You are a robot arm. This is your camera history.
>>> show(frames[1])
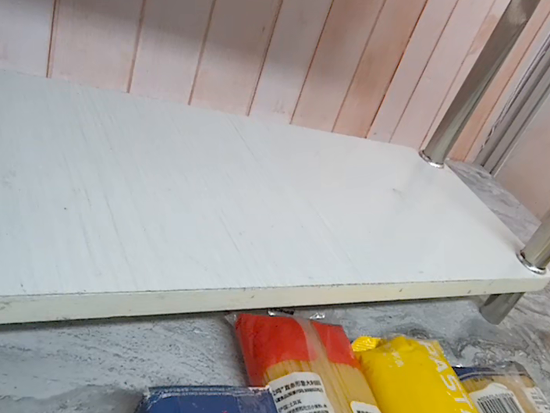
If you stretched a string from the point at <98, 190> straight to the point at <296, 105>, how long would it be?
0.421 m
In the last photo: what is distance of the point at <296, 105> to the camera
0.695 m
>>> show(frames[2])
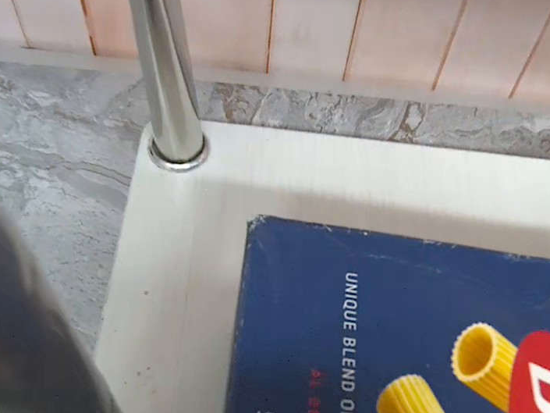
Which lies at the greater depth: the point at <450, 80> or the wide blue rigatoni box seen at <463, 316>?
the point at <450, 80>
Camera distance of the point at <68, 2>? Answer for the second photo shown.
0.422 m
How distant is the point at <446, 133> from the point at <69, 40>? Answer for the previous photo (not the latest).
0.377 m
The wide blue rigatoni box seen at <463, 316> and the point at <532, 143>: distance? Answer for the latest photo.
0.299 m
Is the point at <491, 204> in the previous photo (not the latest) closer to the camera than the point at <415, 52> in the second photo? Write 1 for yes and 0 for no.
0
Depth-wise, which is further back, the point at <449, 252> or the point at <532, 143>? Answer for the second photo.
the point at <532, 143>
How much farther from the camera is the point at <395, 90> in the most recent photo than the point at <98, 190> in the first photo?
0.145 m
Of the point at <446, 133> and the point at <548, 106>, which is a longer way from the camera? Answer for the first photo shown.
the point at <548, 106>
